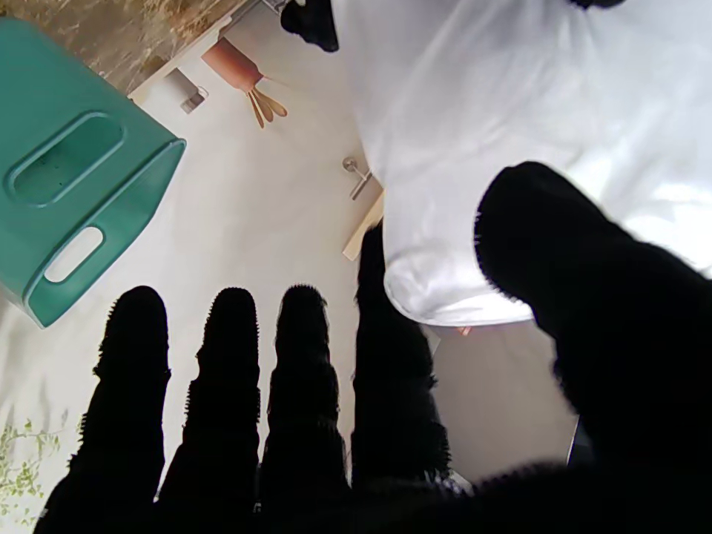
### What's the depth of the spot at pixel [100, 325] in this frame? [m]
About 0.541 metres

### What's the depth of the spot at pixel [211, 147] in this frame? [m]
About 0.675 metres

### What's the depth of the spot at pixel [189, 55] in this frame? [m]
About 0.672 metres

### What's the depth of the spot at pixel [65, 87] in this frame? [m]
About 0.248 metres

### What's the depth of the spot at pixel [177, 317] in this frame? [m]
About 0.600 metres

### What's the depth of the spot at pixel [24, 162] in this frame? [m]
About 0.218 metres

